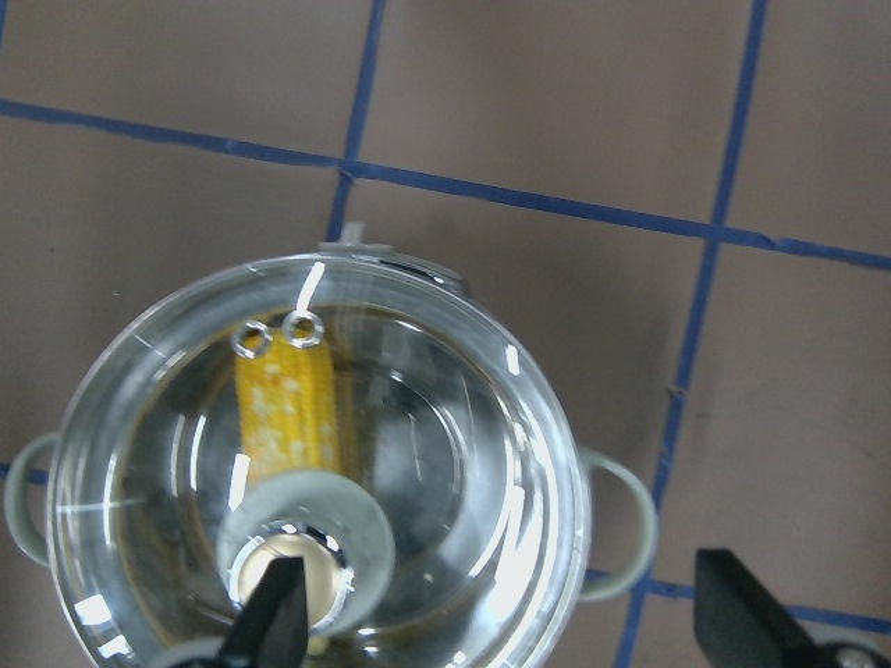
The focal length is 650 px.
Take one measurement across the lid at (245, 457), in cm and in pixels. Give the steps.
Actual span ≈ 23.5 cm
Opposite edges: (57, 456), (577, 459)
Span in the image = sqrt((577 - 57)^2 + (459 - 456)^2) = 520 px
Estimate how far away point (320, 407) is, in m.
0.340
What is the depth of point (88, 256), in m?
0.430
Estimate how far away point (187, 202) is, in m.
0.427
